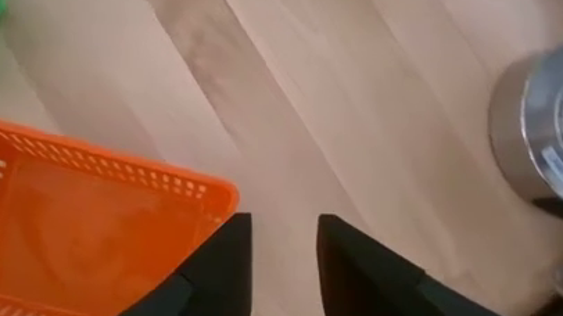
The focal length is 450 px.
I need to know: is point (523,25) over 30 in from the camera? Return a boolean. False
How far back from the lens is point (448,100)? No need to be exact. 13 in
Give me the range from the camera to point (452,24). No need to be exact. 13 in
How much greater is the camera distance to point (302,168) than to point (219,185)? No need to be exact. 3 in
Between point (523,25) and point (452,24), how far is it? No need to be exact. 2 in
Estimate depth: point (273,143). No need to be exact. 12 in
